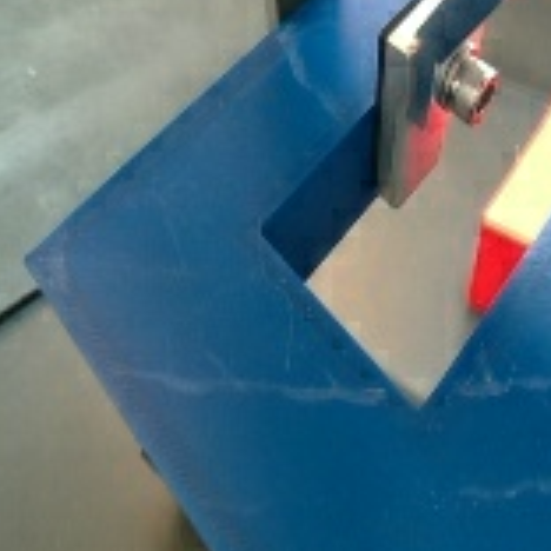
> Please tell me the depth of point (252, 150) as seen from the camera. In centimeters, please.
12.4 centimeters.
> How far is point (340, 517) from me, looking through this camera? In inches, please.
3.6 inches.
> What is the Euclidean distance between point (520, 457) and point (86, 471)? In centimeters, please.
24.5 centimeters.
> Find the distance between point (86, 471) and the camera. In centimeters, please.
28.9 centimeters.
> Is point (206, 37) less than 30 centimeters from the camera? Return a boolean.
False
